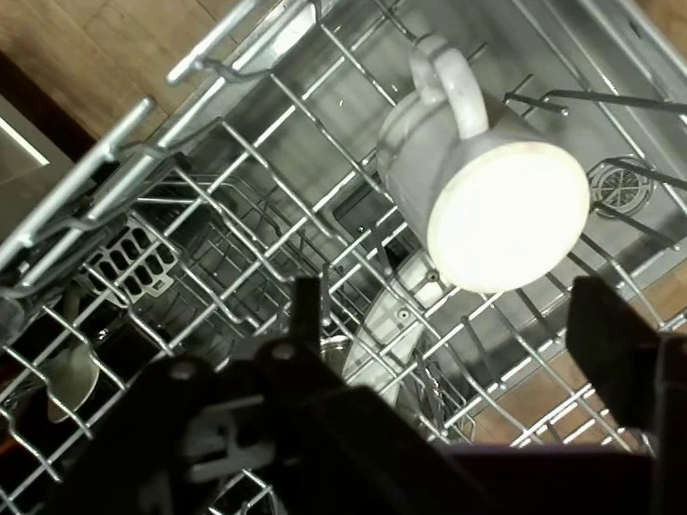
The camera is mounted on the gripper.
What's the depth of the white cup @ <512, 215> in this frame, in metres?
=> Roughly 0.288 m from the viewpoint.
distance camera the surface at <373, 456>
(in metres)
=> That's 0.087 m.
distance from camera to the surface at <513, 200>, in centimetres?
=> The camera is 28.4 cm from the surface at <513, 200>.
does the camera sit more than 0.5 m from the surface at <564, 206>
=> nope
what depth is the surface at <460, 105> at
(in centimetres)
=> Approximately 27.5 cm.
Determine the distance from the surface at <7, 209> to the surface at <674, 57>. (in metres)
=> About 0.638 m apart.
